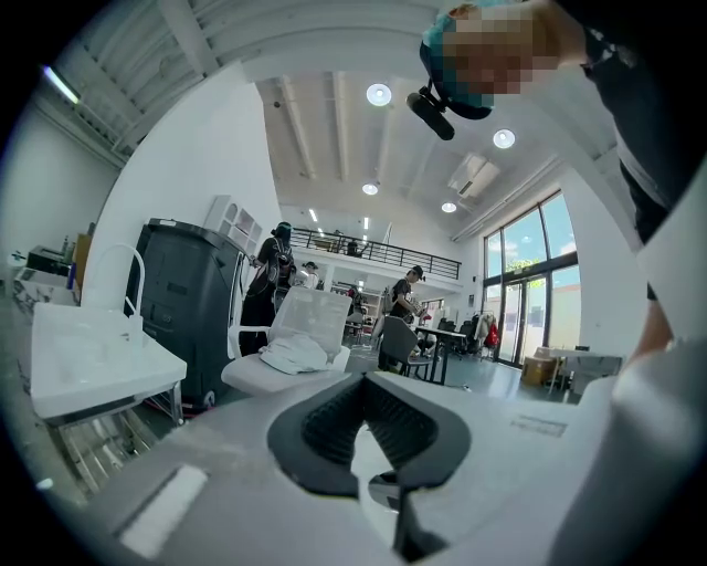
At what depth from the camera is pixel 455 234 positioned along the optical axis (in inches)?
244.64

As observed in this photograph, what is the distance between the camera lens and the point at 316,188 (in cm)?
610.7

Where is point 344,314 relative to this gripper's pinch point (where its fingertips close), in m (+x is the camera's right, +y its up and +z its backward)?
(-0.096, -0.111, -0.889)

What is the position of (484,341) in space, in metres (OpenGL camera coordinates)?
(3.520, -1.503, -3.905)

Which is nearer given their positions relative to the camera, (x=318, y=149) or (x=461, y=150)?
(x=461, y=150)

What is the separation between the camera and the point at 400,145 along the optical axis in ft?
13.539

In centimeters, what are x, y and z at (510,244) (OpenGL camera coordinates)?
(463.2, 130.0, -394.5)

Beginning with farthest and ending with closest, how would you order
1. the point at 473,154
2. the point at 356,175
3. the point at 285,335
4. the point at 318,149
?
the point at 356,175 > the point at 318,149 > the point at 473,154 > the point at 285,335

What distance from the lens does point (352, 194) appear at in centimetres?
615.1

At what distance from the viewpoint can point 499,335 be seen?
148.94 inches

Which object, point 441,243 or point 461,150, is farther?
point 441,243

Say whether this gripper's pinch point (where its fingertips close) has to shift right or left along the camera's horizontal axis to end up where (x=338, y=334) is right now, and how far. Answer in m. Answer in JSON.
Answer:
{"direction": "left", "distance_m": 0.124}

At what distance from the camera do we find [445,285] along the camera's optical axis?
5.989 meters

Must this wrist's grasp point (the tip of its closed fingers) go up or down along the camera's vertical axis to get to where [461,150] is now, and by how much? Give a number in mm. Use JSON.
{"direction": "up", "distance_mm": 4041}

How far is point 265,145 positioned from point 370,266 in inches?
186.41

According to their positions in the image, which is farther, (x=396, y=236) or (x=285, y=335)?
(x=396, y=236)

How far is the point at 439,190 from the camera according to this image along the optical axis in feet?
17.713

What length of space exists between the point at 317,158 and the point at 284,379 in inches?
281.22

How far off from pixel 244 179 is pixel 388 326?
297.6 cm

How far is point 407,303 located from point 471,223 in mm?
5222

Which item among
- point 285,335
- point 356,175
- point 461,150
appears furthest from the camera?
point 356,175

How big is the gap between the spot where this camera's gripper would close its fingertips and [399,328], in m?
1.476

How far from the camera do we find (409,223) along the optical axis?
6238 mm

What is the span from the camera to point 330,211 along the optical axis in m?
6.219

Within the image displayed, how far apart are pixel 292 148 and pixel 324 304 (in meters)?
6.641

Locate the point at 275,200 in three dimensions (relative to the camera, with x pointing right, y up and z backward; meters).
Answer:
(-1.778, 1.864, -3.119)

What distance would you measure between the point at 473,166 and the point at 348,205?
4.454 m
